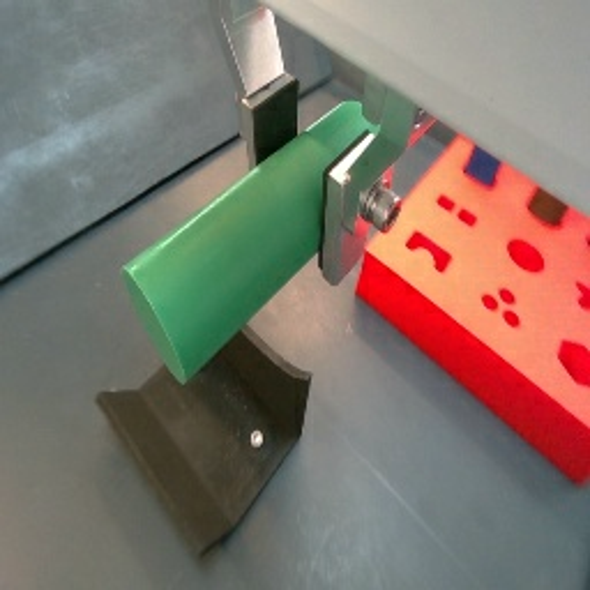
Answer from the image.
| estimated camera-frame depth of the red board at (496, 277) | 13.4 inches |
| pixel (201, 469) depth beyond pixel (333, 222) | 5.7 inches |
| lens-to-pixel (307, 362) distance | 13.3 inches |
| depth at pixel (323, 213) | 5.4 inches |
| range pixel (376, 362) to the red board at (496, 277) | 5.1 inches |
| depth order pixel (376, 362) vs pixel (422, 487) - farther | Pixel (376, 362) |
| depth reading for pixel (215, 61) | 19.4 inches |
